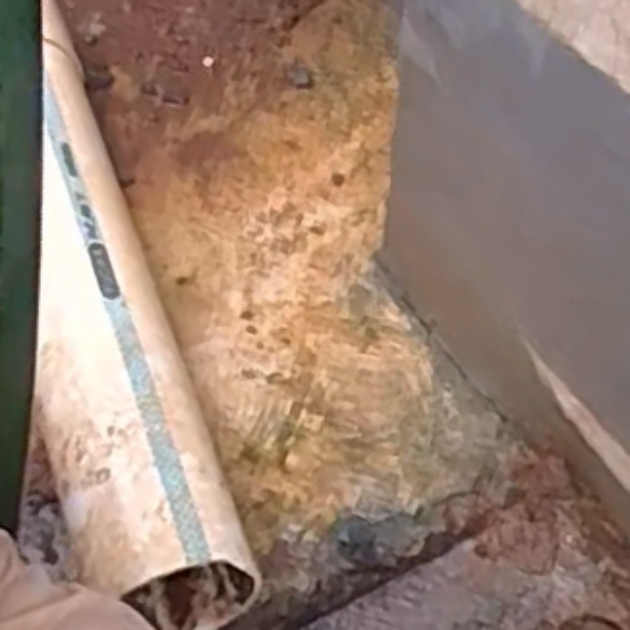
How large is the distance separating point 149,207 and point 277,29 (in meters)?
0.222

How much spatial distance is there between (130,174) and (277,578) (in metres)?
0.352

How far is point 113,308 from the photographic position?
25.79 inches

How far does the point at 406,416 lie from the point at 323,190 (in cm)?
20.7

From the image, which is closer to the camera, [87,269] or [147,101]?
[87,269]

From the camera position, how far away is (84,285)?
25.99 inches

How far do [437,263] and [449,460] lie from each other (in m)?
0.124

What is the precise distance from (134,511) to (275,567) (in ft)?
0.364

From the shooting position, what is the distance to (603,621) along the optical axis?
0.639 m

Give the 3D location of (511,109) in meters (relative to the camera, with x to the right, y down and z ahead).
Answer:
(0.098, -0.102, 0.529)

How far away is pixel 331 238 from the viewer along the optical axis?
78.0cm

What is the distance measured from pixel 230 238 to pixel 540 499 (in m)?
0.292

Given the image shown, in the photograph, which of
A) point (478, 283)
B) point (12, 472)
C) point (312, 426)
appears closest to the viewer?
point (12, 472)

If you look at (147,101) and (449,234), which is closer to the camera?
(449,234)

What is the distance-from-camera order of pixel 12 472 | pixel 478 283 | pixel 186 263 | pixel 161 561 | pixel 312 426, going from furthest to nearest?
1. pixel 186 263
2. pixel 312 426
3. pixel 478 283
4. pixel 161 561
5. pixel 12 472

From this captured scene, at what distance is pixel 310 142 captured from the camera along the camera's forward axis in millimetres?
843

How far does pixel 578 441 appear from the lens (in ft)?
1.917

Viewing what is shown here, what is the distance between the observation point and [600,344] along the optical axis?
21.10 inches

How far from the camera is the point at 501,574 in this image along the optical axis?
650mm

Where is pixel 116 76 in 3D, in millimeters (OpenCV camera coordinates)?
(-165, -199, 908)

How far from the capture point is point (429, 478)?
658 millimetres

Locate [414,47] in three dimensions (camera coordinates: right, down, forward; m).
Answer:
(0.056, -0.150, 0.600)
